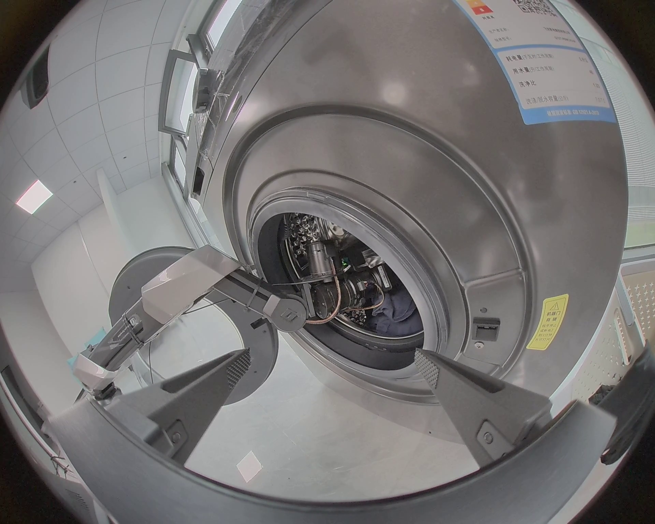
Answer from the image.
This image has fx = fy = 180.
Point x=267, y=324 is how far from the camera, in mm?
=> Close to 375 mm.
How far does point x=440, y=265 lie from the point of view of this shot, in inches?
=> Looks like 4.4 in.
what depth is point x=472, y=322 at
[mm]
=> Approximately 113 mm.
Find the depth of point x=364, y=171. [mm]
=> About 110 mm from the camera.
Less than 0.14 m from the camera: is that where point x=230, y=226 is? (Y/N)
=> N
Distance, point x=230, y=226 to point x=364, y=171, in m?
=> The distance is about 0.280 m.
